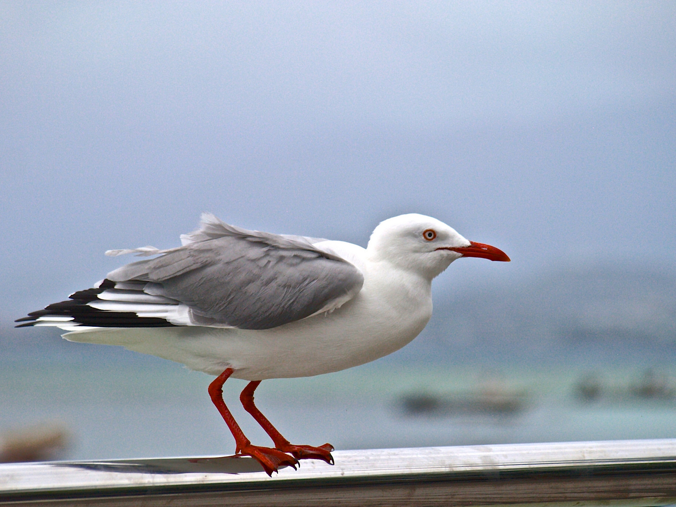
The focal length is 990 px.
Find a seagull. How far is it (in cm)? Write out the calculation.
Pixel: (266, 307)
Opposite edges: (19, 324), (506, 260)
Apparent size = √((506 - 19)² + (324 - 260)²) = 491 px
Physical size ≈ 36.0 cm
Depth = focal length · physical size / apparent size = 990 · 36.0 / 491 = 72.6 cm
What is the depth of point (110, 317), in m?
0.70
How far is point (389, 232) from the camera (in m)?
0.75
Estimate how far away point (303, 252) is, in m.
0.73
